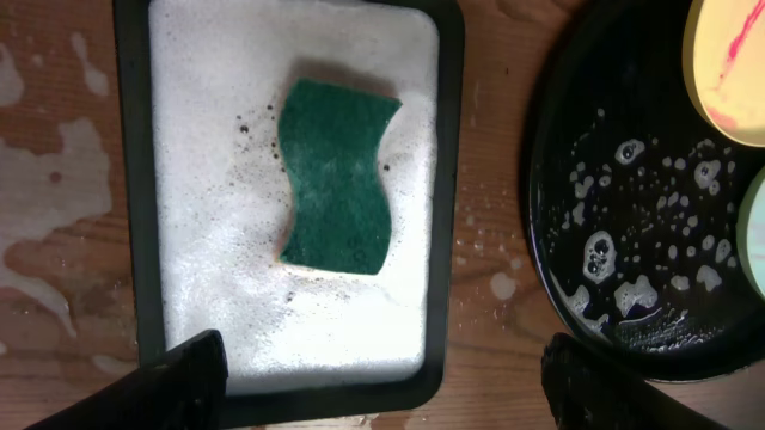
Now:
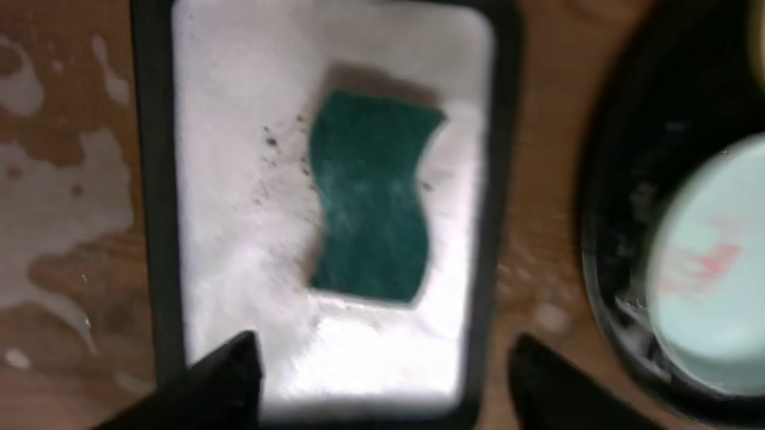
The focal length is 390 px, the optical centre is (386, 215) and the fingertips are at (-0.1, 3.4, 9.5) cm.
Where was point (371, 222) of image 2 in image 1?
[338, 199]
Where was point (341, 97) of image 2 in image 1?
[306, 85]
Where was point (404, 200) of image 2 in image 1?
[367, 179]
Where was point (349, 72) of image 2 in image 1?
[313, 65]
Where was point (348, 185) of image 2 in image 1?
[315, 166]
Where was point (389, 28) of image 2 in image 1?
[347, 26]
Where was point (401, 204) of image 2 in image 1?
[363, 183]
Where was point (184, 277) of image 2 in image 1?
[164, 257]
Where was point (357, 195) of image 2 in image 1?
[324, 175]
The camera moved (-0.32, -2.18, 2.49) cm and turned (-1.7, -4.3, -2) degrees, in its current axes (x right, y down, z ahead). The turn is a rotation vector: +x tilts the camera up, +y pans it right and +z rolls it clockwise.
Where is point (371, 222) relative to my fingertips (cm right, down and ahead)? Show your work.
Same point in image 1: (338, 199)
Lens distortion: small
Corrected for the turn = (338, 199) rotated by (1.7, 4.3, 2) degrees = (368, 186)
Disparity in y = 186 − 222 = -36 px
Pixels from centre = 186 − 215 = -29 px
Depth = (focal length × move down − pixels from centre × move ahead) / disparity = (390 × (-2.18) − (-29) × 2.49) / (-36) = (-850.2 − (-72.21)) / (-36) = -777.99 / (-36) = 21.6 cm
Right of the camera = (x − centre x) × depth / focal length = (371 − 386) × 21.6 / 390 = -0.8 cm
Down from the camera = (y − centre y) × depth / focal length = (222 − 215) × 21.6 / 390 = 0.4 cm
From the fingertips = (right, down, depth) − fingertips = (-0.8, 0.4, 21.6) − (-0.1, 3.4, 9.5) = (-0.7, -3.0, 12.1) cm
Between the fingers? no
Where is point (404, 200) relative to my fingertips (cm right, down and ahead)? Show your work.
Same point in image 1: (367, 179)
Lens distortion: small
Corrected for the turn = (367, 179) rotated by (1.7, 4.3, 2) degrees = (398, 167)
Disparity in y = 167 − 200 = -33 px
Pixels from centre = 167 − 215 = -48 px
Depth = (focal length × move down − pixels from centre × move ahead) / disparity = (390 × (-2.18) − (-48) × 2.49) / (-33) = (-850.2 − (-119.52)) / (-33) = -730.68 / (-33) = 22.1 cm
Right of the camera = (x − centre x) × depth / focal length = (404 − 386) × 22.1 / 390 = 1.0 cm
Down from the camera = (y − centre y) × depth / focal length = (200 − 215) × 22.1 / 390 = -0.8 cm
From the fingertips = (right, down, depth) − fingertips = (1.0, -0.8, 22.1) − (-0.1, 3.4, 9.5) = (1.1, -4.2, 12.6) cm
Between the fingers? no
